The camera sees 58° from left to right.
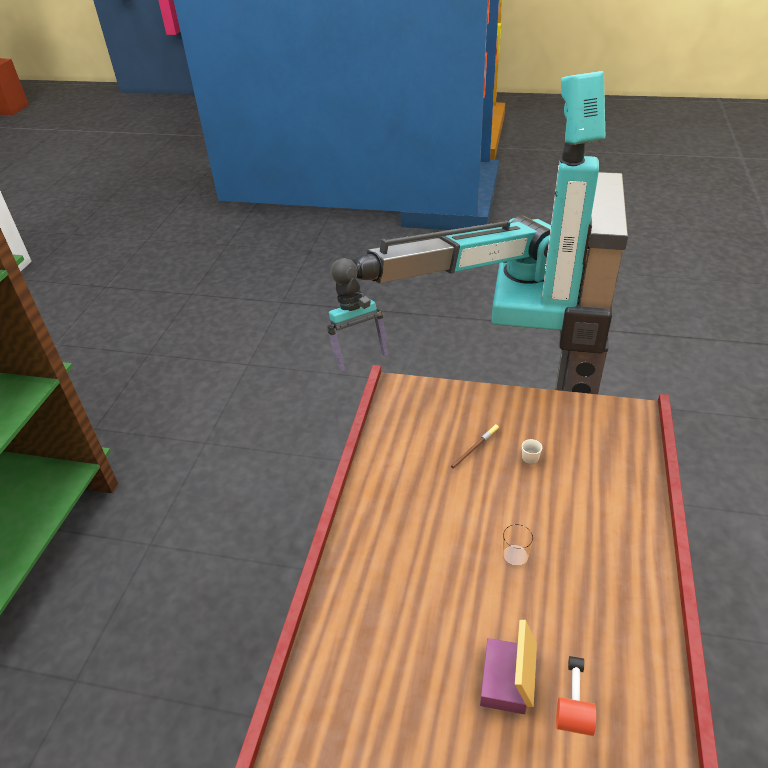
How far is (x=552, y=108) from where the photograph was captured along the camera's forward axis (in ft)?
20.964

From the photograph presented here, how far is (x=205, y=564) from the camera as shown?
288.2 centimetres

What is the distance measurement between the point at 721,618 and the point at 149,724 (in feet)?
6.892

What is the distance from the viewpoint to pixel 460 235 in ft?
7.057

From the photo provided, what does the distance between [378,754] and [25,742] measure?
1.561 m

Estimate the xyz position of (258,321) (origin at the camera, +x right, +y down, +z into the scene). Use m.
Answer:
(-0.745, -0.371, 4.134)

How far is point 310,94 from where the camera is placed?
4397 mm

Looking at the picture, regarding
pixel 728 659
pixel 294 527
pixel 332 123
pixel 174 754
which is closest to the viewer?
pixel 174 754

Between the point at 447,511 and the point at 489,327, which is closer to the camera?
the point at 447,511

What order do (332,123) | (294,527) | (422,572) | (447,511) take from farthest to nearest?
(332,123) > (294,527) > (447,511) > (422,572)

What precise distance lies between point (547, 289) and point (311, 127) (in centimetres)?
285.8

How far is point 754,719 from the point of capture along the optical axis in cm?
232.5

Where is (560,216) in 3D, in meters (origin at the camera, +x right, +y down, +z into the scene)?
(0.523, -0.497, 2.064)

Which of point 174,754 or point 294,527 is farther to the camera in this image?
point 294,527

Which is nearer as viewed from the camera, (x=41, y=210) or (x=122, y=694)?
(x=122, y=694)

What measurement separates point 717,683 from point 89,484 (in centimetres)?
268.1

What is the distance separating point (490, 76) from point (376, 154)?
1.094 m

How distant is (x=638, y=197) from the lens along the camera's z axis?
16.578 feet

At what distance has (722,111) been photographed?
615.4cm

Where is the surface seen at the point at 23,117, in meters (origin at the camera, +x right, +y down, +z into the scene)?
(-3.549, -2.623, 6.853)

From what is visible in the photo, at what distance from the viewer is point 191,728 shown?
238.9cm

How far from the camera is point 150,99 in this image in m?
7.066

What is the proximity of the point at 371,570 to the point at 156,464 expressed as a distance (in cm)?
181.3
